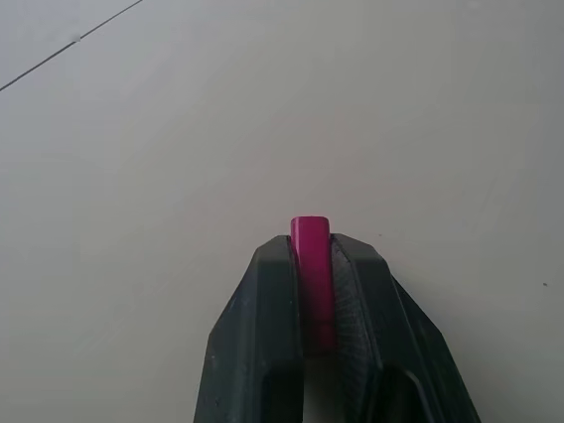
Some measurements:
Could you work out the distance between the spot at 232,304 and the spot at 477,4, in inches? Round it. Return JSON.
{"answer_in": 7}
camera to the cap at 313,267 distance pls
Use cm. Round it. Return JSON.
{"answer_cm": 9}
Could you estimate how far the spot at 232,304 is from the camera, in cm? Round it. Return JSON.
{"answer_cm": 7}
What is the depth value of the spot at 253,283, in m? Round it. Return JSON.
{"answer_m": 0.07}
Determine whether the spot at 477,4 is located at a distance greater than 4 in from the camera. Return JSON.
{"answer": true}
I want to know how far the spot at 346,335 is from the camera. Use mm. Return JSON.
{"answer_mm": 73}
